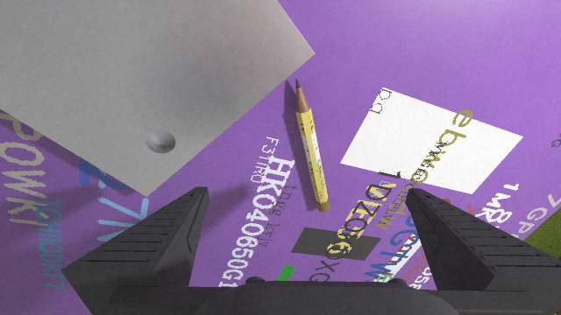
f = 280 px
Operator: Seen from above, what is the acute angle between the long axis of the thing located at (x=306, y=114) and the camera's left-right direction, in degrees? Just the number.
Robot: 76
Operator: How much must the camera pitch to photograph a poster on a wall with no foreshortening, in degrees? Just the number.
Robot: 55
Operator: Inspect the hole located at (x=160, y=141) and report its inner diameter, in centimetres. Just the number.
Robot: 1.5
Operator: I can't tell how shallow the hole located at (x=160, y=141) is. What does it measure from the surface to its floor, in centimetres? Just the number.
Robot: 0.8
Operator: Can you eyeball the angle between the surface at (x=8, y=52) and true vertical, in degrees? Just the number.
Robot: 90
